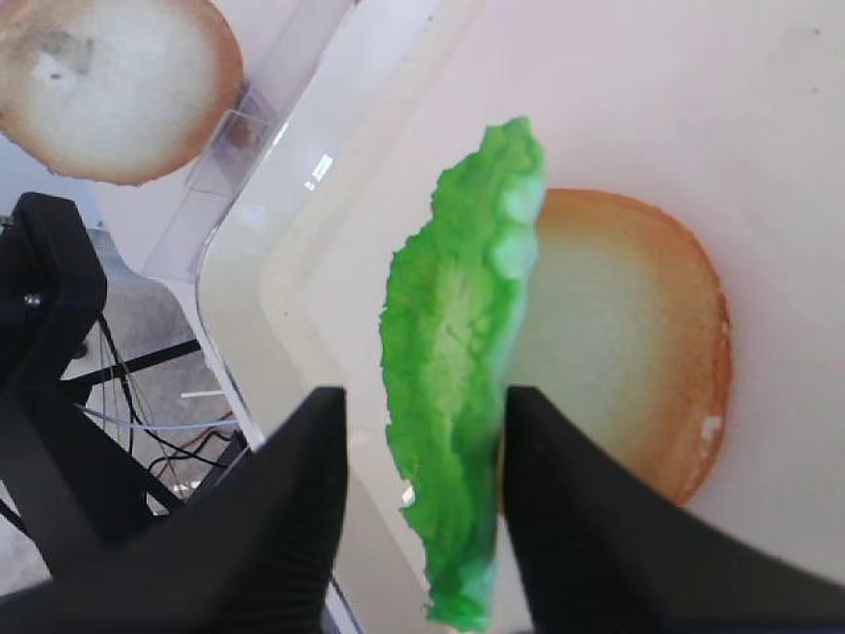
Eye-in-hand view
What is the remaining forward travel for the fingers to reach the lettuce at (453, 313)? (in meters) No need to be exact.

0.01

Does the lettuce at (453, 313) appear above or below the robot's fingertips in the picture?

above

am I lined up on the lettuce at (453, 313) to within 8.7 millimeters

no

